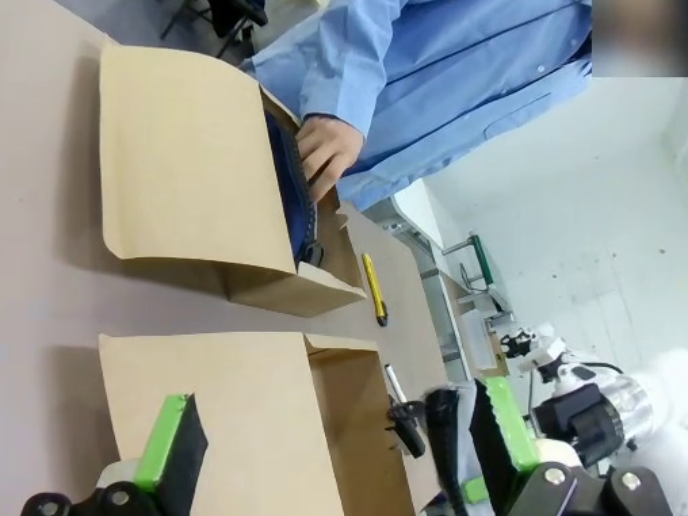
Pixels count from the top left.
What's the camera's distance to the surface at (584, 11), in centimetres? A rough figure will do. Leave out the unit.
68
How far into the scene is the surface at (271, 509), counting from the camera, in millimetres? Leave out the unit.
326
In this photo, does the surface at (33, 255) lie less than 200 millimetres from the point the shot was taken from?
No
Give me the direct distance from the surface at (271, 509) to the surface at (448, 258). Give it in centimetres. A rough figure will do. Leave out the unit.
197
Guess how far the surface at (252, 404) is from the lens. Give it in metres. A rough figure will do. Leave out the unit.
0.36
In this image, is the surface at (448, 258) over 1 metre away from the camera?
Yes
